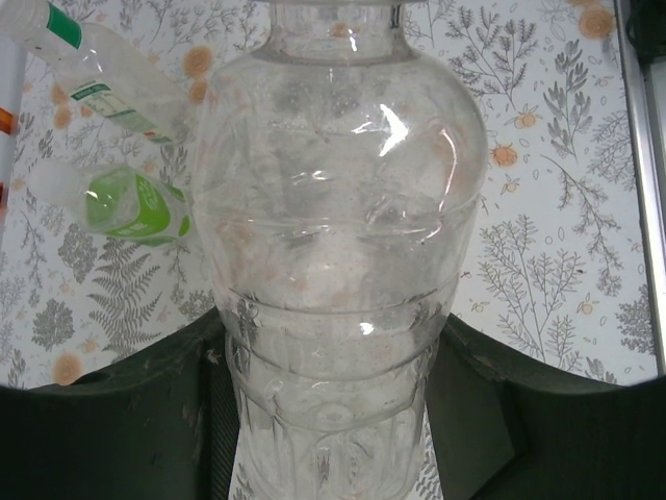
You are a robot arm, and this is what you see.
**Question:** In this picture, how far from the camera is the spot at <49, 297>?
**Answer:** Around 48.5cm

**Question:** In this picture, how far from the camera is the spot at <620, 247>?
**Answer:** Around 32.9cm

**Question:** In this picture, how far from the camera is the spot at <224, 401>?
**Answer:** Around 11.4cm

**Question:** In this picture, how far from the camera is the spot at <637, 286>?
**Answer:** Around 32.2cm

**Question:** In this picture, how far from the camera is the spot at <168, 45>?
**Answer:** Around 49.4cm

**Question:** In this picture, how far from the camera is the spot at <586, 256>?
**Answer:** Around 33.5cm

